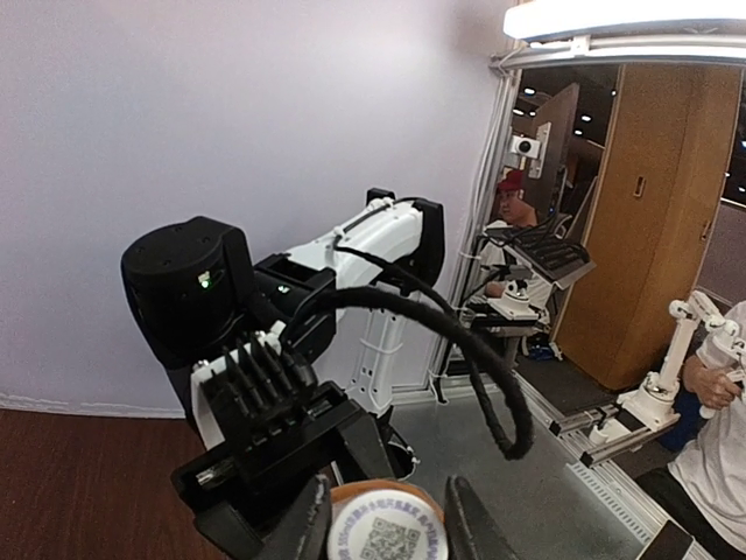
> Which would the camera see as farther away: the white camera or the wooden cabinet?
The wooden cabinet.
